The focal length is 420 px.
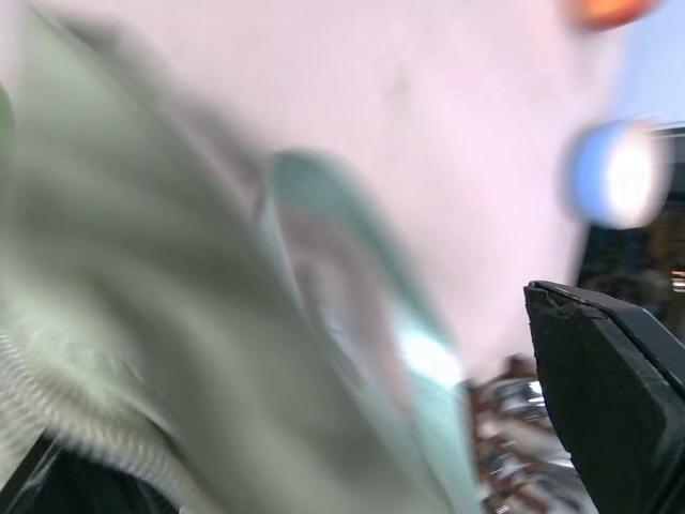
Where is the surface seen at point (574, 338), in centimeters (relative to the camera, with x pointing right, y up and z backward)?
(4.5, -1.6, -7.9)

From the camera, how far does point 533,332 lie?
96 millimetres

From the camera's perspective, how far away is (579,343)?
0.08 m

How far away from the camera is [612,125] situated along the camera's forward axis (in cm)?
48.3

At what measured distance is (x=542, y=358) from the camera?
9.1 centimetres

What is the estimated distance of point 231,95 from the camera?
0.25 meters

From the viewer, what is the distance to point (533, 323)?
95mm

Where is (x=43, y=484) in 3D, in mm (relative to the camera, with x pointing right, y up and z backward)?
(-45, -35, -63)

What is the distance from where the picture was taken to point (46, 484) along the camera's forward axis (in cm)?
6.3

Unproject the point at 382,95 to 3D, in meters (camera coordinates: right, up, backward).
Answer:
(0.035, 0.124, -0.325)

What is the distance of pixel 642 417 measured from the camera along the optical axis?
6.1 centimetres

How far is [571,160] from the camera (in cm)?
49.6

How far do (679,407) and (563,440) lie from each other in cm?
2.8
